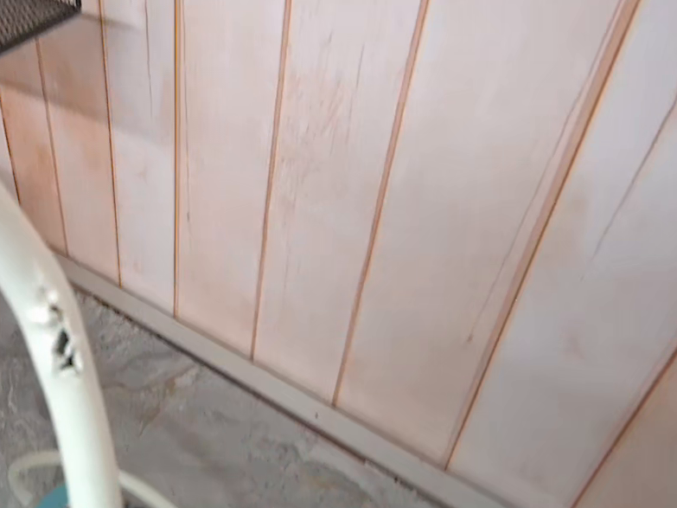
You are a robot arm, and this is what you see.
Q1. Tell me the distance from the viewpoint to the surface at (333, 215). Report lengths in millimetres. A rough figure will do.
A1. 405mm

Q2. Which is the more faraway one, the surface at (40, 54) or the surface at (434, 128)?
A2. the surface at (40, 54)

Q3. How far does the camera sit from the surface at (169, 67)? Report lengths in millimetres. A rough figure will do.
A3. 385mm

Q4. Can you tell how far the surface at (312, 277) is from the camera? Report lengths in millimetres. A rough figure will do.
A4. 439mm

